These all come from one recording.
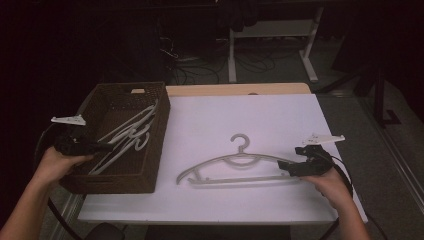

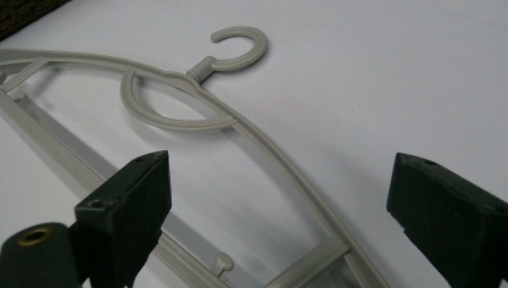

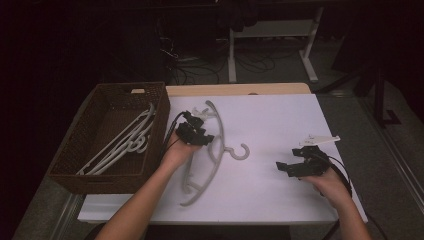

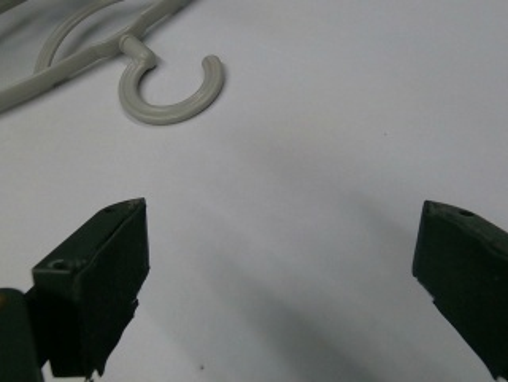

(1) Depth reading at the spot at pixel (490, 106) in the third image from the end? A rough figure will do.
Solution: 17 cm
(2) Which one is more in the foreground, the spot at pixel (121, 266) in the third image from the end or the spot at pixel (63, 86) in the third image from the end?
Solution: the spot at pixel (121, 266) in the third image from the end
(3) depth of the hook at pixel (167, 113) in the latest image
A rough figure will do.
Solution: 20 cm
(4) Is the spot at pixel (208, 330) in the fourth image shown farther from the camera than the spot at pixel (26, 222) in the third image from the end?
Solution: no
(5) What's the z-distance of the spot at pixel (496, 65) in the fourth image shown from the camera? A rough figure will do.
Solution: 19 cm
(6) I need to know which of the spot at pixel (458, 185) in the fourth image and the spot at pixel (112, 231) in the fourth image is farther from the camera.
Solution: the spot at pixel (458, 185) in the fourth image
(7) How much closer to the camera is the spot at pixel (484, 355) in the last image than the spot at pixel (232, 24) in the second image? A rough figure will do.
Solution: 19 cm
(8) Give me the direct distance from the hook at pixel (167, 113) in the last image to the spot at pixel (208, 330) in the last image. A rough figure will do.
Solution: 12 cm
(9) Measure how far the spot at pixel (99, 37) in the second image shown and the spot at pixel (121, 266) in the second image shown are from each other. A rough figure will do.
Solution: 30 cm
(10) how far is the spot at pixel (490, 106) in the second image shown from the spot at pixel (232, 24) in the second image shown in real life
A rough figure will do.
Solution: 22 cm
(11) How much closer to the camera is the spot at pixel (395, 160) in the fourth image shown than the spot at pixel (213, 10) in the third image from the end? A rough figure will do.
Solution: 12 cm
